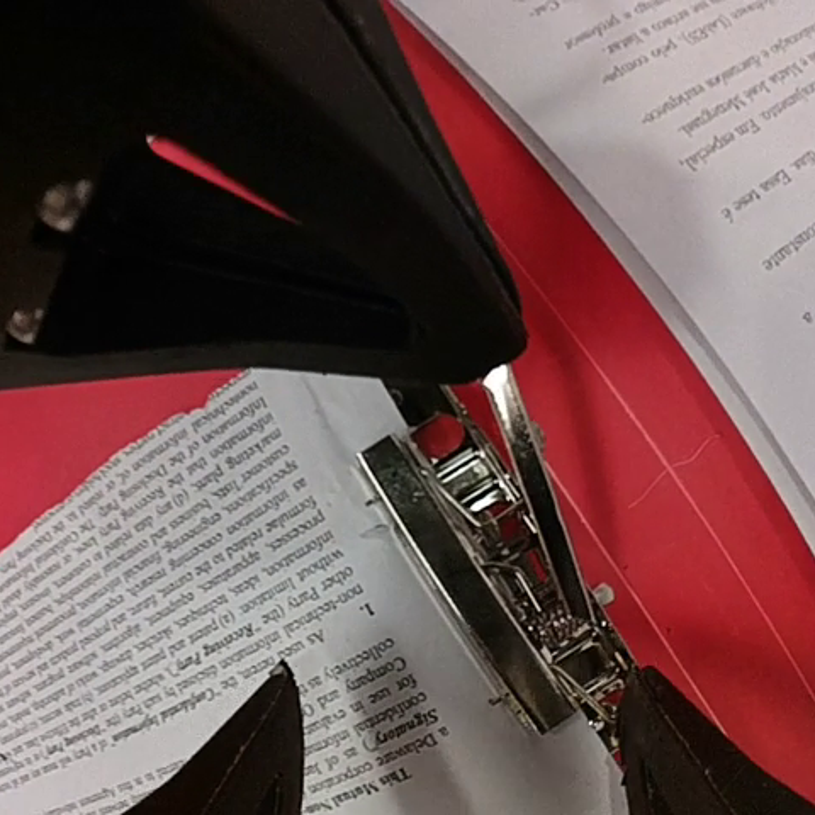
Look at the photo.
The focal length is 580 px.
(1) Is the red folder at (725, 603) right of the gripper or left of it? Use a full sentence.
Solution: To line up with the red folder at (725, 603), the gripper must shift right.
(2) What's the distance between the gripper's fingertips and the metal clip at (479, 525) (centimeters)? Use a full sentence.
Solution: The separation between the fingertips and the metal clip at (479, 525) measures 3.4 cm.
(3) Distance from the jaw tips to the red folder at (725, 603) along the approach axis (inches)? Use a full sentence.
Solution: The fingertips would come level with the red folder at (725, 603) after a forward move of 0.6 in.
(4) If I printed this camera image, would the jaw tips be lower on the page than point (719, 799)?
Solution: No.
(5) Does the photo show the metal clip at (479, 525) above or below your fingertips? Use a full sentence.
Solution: The metal clip at (479, 525) appears above the fingertips in the photo.
